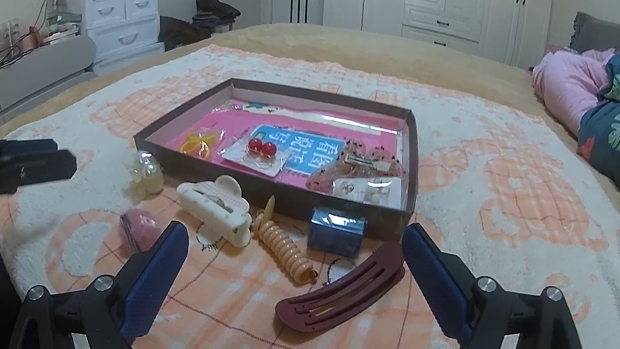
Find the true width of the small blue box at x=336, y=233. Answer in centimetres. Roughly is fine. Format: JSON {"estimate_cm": 4}
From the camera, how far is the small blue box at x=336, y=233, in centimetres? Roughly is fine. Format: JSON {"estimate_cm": 20}
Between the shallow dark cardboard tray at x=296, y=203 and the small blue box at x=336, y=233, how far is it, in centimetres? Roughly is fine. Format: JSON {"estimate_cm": 5}
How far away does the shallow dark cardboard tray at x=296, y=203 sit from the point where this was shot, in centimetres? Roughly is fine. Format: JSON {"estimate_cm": 23}
